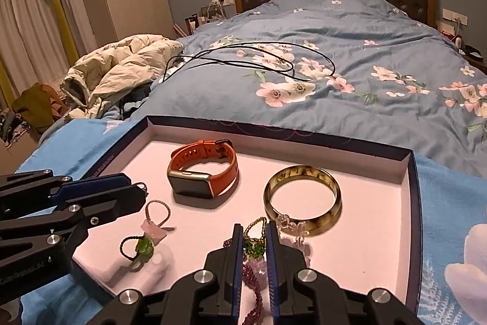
> is the orange watch thinner than 11 cm across
A. Yes
B. No
A
> Between the orange watch near x=195, y=184 and the tray near x=372, y=247, how far is it?
A. 22 cm
B. 15 cm
C. 33 cm
D. 50 cm
B
> Which is more close to camera, the tray or the orange watch?
A. the orange watch
B. the tray
B
